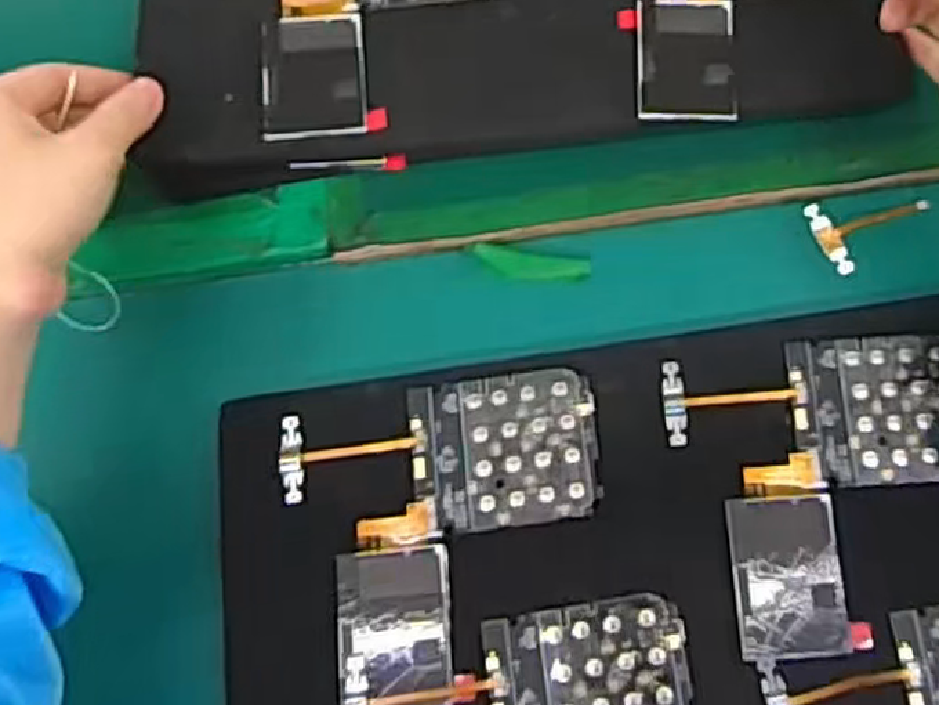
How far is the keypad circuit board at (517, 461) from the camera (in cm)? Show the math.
Edges: (423, 464), (597, 440)
True size ~ 7.4 cm
Size in pixels = sqrt((597 - 423)**2 + (464 - 440)**2) = 176 px
Focal length ~ 1000 px
Depth = focal length * true size / size in pixels = 1000 * 7.4 / 176 = 42.0 cm
